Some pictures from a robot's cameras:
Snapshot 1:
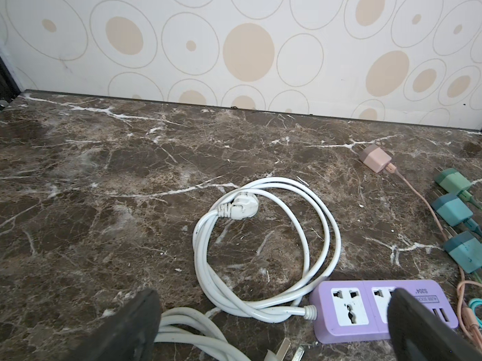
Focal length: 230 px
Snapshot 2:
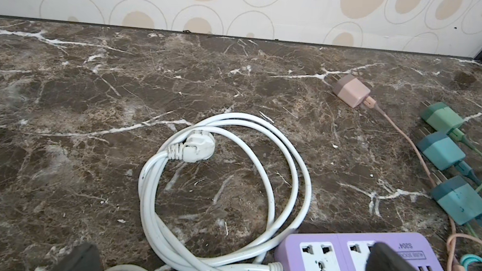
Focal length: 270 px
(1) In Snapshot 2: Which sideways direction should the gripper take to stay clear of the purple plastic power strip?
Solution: Left.
